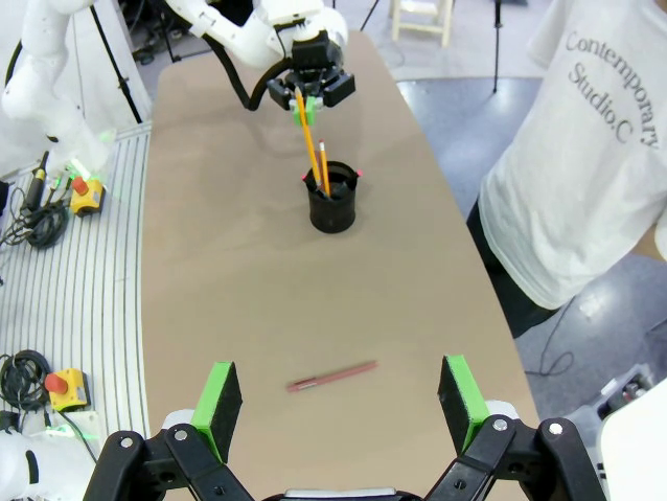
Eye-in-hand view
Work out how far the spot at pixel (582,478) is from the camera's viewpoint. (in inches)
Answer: around 2.7 in
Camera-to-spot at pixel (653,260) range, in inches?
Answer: around 65.7 in
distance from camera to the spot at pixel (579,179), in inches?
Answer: around 20.4 in
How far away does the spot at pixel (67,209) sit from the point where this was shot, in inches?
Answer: around 34.4 in
